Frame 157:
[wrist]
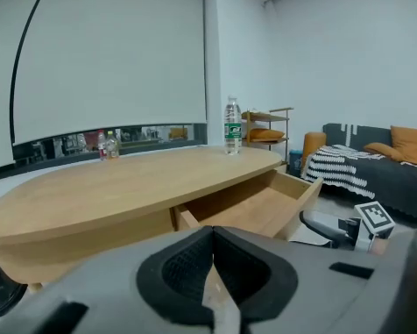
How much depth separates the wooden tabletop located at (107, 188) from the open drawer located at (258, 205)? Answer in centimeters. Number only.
10.9
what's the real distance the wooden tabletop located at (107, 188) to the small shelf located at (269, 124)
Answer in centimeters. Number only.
167.6
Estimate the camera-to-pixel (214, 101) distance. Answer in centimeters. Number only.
119.3
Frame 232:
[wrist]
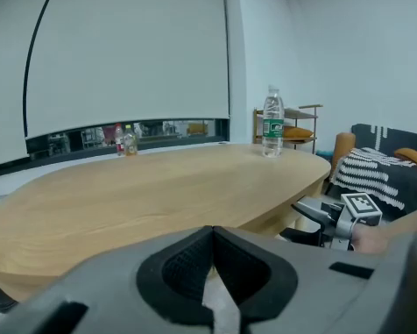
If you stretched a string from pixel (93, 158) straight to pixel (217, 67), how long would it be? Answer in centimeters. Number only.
126.0
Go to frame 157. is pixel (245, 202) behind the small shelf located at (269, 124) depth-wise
no
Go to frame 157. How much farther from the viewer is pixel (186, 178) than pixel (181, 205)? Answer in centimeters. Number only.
4.0
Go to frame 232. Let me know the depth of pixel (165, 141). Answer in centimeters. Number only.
113.8
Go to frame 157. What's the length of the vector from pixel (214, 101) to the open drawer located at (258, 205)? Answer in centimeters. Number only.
112.7
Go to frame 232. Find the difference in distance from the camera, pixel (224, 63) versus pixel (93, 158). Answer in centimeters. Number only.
25.0
